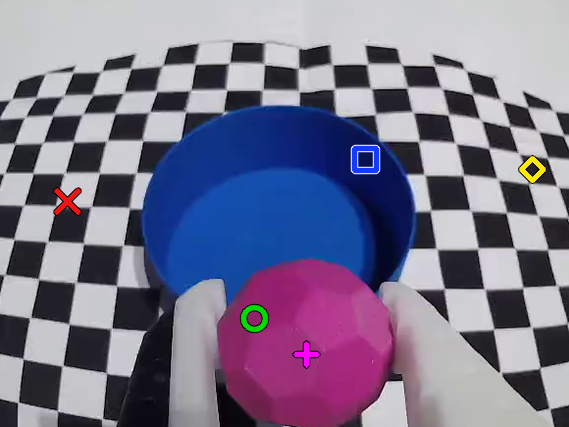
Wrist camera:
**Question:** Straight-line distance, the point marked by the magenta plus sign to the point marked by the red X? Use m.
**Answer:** 0.190 m

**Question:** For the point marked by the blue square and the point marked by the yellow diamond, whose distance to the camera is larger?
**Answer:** the point marked by the yellow diamond

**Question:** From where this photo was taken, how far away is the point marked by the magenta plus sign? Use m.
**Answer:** 0.092 m

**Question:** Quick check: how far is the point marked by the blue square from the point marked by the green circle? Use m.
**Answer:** 0.140 m

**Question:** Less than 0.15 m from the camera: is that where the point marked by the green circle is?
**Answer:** yes

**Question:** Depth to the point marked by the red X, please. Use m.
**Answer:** 0.243 m

